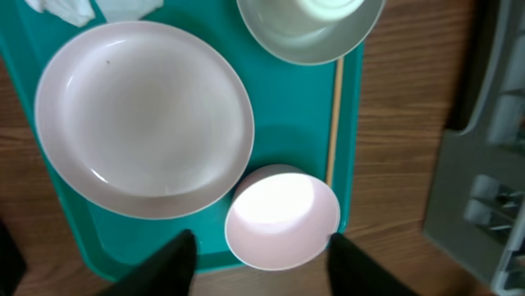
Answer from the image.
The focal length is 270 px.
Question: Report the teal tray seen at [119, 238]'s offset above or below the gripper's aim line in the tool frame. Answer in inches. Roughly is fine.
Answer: down: 6

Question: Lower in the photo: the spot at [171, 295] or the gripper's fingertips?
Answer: the spot at [171, 295]

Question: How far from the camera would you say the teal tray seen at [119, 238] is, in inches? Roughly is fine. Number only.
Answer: 12

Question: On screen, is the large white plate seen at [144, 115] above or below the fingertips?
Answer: above

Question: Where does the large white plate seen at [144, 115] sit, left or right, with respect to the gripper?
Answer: left

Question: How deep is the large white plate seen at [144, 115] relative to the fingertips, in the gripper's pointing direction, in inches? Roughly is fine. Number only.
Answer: 6

